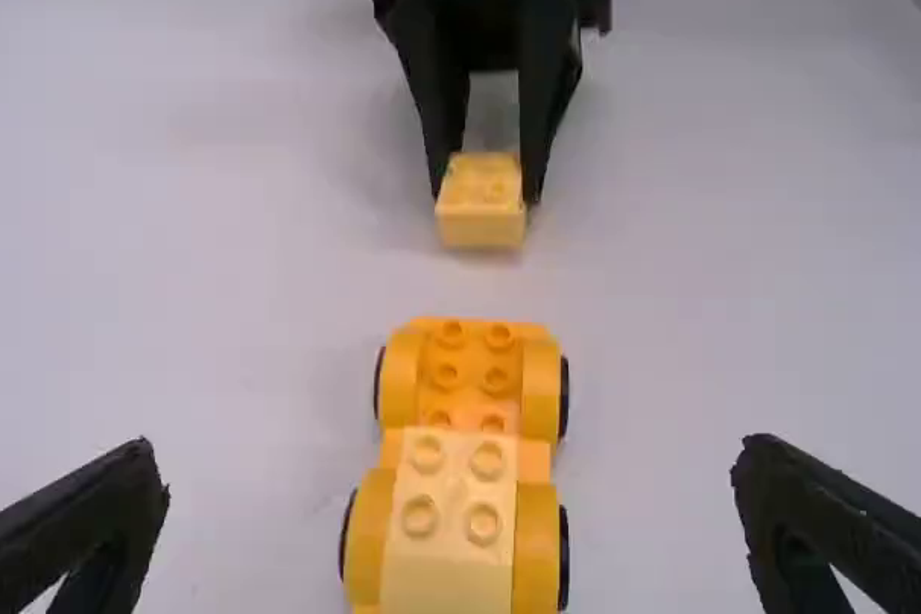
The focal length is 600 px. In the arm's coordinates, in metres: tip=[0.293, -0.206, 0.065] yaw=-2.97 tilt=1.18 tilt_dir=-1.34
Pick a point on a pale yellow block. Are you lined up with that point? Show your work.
Pale yellow block: at (450, 514)
Spot straight below the gripper: (484, 567)
Gap right in the image ≈ -0.008 m
Gap up in the image ≈ 0.013 m
Image right, in the arm's axes = (cos(yaw), sin(yaw)) = (cos(-2.97), sin(-2.97)) = (-0.985, -0.171)
Image up, in the arm's axes = (-sin(yaw), cos(yaw)) = (0.171, -0.985)
Move = gap right × image right + gap up × image up = -0.008 × (-0.985, -0.171) + 0.013 × (0.171, -0.985) = (0.010, -0.011) m
New position = tip + move = (0.293, -0.206) + (0.010, -0.011) = (0.303, -0.217) m
Distance to move = √(0.010² + (-0.011)²) = 0.015 m
Lined up (within 0.02 m)? 0.015 < 0.02, so yes
